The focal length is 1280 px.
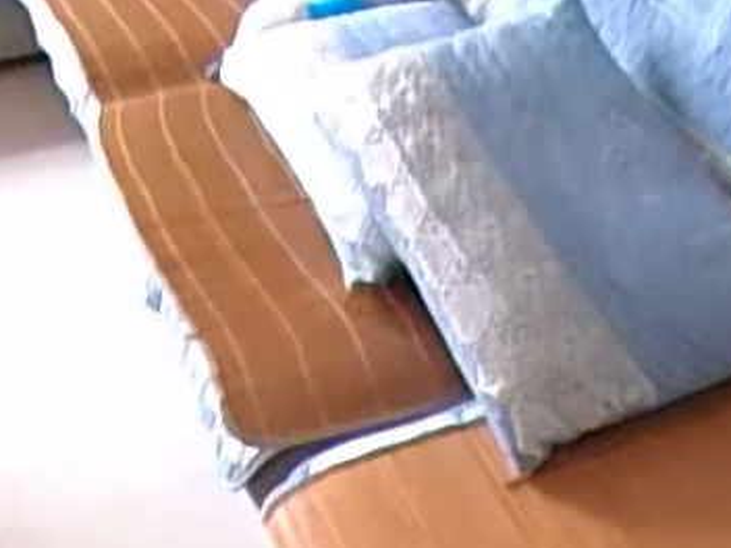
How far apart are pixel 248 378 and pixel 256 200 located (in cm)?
37.2

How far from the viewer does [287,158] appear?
5.934 feet

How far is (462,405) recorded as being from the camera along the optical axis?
55.54 inches

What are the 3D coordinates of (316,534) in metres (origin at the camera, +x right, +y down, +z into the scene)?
(-0.050, 0.268, 1.316)

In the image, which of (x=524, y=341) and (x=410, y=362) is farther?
(x=410, y=362)

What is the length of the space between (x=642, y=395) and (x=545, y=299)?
0.471ft

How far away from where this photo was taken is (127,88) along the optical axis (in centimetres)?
220.9

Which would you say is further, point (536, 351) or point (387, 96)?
point (387, 96)

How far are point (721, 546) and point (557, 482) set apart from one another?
0.568 feet

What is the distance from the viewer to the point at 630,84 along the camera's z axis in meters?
1.671

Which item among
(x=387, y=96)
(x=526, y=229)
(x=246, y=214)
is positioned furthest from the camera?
(x=246, y=214)

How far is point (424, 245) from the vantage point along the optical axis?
4.742 ft

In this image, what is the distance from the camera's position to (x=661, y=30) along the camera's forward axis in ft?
5.723

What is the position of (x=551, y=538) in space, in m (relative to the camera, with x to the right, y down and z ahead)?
(0.186, 0.265, 1.288)

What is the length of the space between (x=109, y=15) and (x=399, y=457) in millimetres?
1318

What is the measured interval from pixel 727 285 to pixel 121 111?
106.2 centimetres

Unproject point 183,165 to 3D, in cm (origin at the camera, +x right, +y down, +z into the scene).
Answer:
(-27.8, -16.7, 195.4)

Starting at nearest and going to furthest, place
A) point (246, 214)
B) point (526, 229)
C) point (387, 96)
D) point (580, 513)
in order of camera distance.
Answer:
point (580, 513) → point (526, 229) → point (387, 96) → point (246, 214)

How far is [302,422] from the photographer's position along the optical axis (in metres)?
1.503

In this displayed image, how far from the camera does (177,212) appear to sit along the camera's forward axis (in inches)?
73.13

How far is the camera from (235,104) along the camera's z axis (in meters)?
1.966

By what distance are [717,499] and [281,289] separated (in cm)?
62.4
